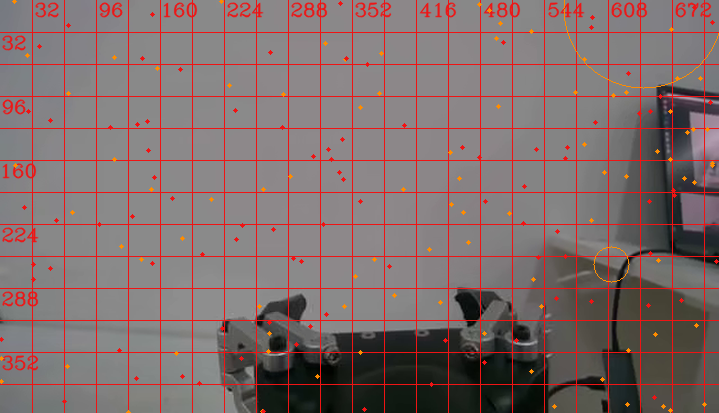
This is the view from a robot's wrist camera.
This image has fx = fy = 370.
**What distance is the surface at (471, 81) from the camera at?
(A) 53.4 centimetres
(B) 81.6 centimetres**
A

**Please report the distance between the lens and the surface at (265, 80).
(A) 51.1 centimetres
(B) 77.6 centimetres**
A

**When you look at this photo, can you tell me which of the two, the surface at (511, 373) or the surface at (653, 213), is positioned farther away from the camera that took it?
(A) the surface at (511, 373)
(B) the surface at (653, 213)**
B

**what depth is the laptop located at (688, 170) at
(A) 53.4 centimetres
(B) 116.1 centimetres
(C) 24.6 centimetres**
A

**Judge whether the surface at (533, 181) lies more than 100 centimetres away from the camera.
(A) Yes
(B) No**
B

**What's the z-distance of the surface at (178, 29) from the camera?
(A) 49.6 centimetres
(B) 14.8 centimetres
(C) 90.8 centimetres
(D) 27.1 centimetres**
A

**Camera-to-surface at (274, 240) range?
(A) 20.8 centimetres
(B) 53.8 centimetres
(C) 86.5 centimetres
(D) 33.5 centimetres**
B

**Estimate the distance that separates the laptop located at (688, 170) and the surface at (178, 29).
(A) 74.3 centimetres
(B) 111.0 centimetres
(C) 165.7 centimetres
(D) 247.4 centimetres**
A

